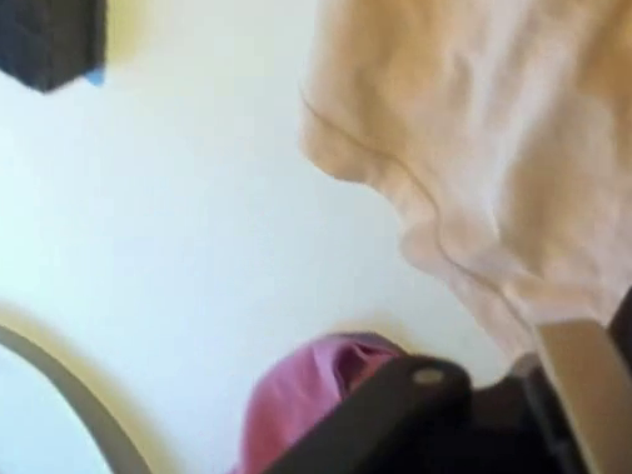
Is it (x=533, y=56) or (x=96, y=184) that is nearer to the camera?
(x=533, y=56)

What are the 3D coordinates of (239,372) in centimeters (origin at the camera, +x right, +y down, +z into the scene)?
(-3.5, 6.6, 46.2)

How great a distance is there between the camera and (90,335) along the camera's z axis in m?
0.533

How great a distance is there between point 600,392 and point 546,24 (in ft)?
0.547

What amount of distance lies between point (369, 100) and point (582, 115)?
77 millimetres

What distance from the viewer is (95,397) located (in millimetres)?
566

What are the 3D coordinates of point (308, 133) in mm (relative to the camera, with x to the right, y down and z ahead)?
(-2, -36, 323)

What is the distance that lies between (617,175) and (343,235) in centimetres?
13.4

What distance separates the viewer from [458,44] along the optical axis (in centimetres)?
27.9

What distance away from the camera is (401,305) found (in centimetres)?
36.6

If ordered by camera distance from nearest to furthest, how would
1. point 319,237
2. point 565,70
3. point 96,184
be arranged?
point 565,70 < point 319,237 < point 96,184

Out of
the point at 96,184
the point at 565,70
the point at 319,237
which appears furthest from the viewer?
the point at 96,184

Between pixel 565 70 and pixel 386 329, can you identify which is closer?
pixel 565 70

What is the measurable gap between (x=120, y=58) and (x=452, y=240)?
0.171 metres

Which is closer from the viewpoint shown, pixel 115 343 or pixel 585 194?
pixel 585 194

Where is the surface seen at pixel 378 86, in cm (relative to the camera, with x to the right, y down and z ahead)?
(2.1, -4.9, 30.1)

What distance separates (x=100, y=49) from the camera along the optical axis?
15.76 inches

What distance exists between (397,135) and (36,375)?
33.9 centimetres

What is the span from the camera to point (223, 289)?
43.5cm

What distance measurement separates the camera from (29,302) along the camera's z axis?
554mm

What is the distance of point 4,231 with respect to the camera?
531mm

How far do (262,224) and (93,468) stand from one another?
27.0cm

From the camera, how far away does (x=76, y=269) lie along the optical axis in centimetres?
50.5
